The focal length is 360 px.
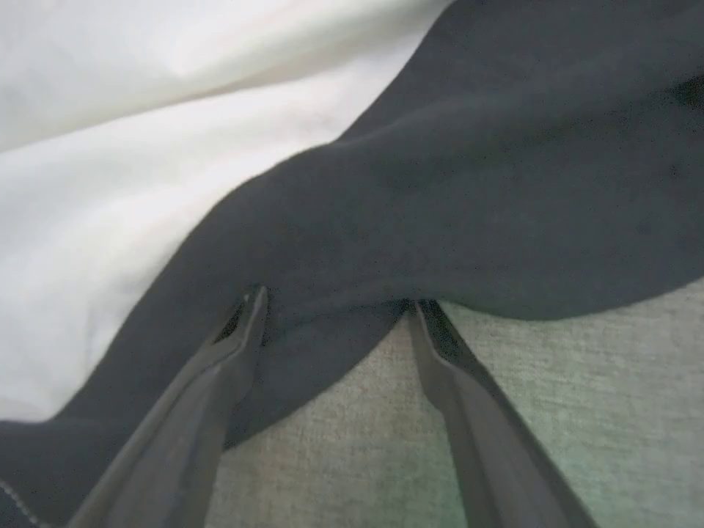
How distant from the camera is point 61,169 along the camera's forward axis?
98mm

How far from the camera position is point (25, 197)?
9.7cm

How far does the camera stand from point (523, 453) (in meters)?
0.062

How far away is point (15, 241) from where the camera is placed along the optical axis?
0.320ft

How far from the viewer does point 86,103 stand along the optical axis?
108 millimetres

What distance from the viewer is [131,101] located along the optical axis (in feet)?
0.347

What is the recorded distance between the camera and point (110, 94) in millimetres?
106
